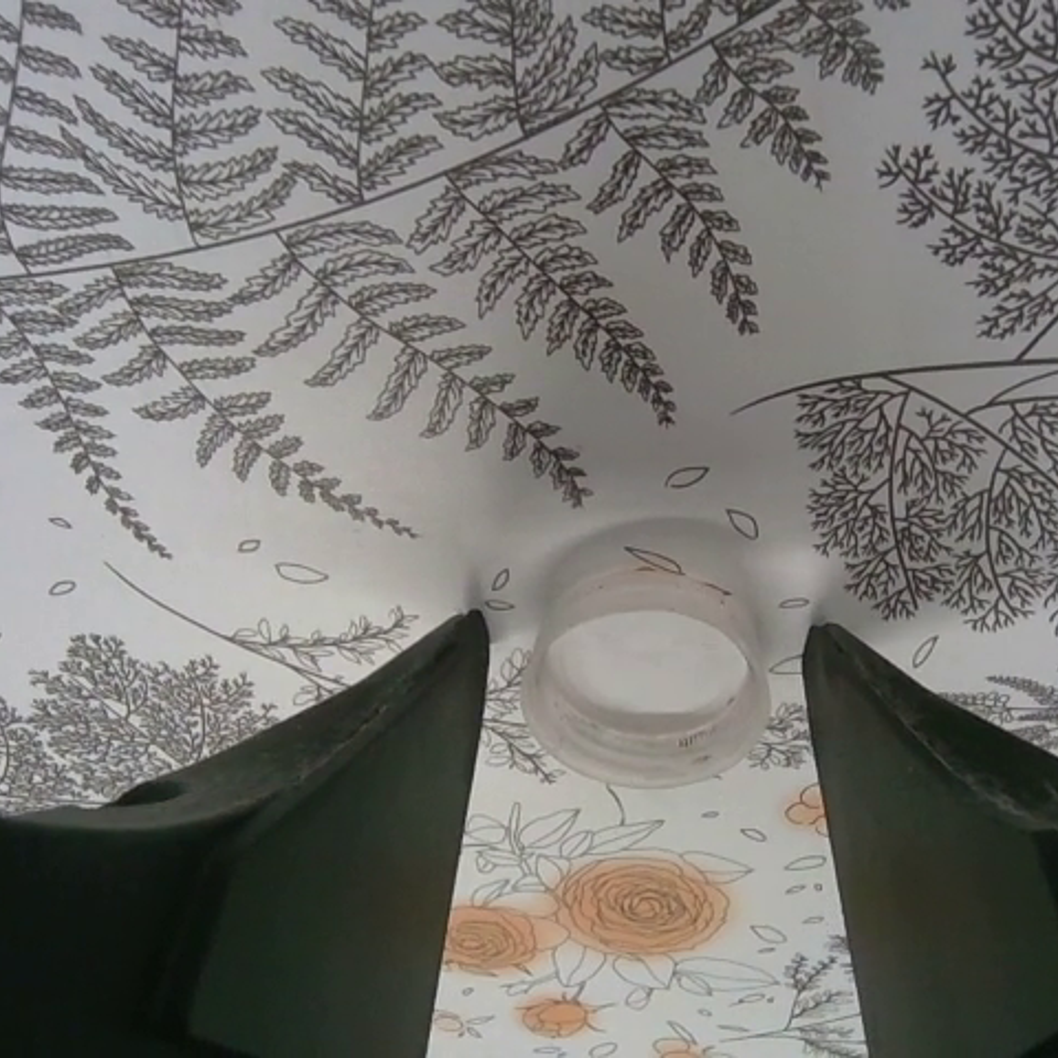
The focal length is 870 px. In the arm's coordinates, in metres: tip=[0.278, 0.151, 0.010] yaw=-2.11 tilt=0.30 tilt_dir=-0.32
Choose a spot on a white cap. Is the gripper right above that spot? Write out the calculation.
White cap: at (646, 673)
Where the gripper would land: (644, 633)
Error right in the image ≈ 0.001 m
Error up in the image ≈ -0.009 m
Image right, in the arm's axes = (cos(yaw), sin(yaw)) = (cos(-2.11), sin(-2.11)) = (-0.513, -0.858)
Image up, in the arm's axes = (-sin(yaw), cos(yaw)) = (0.858, -0.513)
Move = error right × image right + error up × image up = 0.001 × (-0.513, -0.858) + (-0.009) × (0.858, -0.513) = (-0.008, 0.004) m
Goal = tip + move = (0.278, 0.151) + (-0.008, 0.004) = (0.270, 0.155) m
Length of the move = √((-0.008)² + 0.004²) = 0.009 m
Lined up (within 0.02 m)? 0.009 < 0.02, so yes
